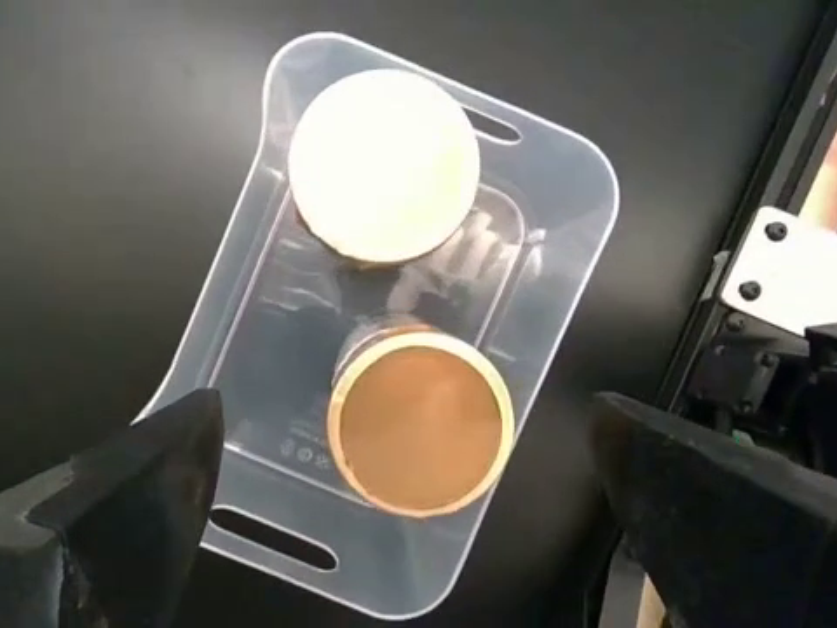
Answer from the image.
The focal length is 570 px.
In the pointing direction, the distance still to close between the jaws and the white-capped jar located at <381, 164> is 72 millimetres.
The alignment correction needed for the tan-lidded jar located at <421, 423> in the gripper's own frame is 10 millimetres right and 33 millimetres down.
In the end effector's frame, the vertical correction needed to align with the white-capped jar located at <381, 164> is 41 millimetres up.
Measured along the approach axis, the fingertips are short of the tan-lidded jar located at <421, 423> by 54 millimetres.
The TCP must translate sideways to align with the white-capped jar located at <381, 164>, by 3 millimetres left.
